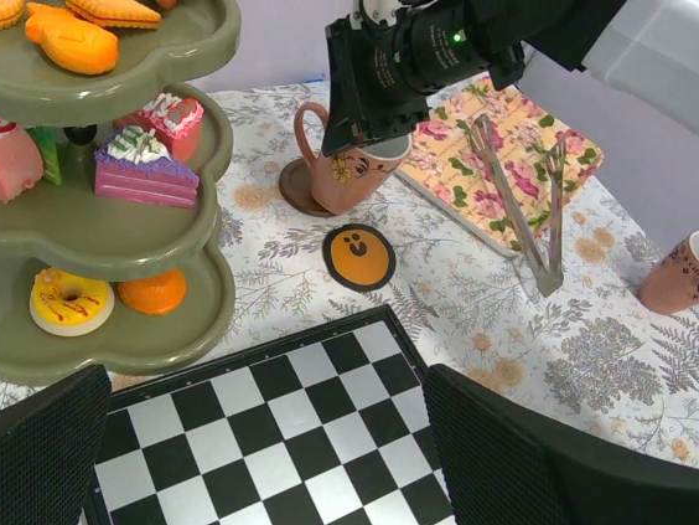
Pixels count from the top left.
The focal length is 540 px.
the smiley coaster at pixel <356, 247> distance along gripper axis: 34.0 centimeters
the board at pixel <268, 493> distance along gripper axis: 6.9 centimeters
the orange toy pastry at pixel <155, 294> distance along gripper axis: 23.1 centimeters
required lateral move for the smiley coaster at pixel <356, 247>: Right
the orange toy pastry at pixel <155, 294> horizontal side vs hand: Left
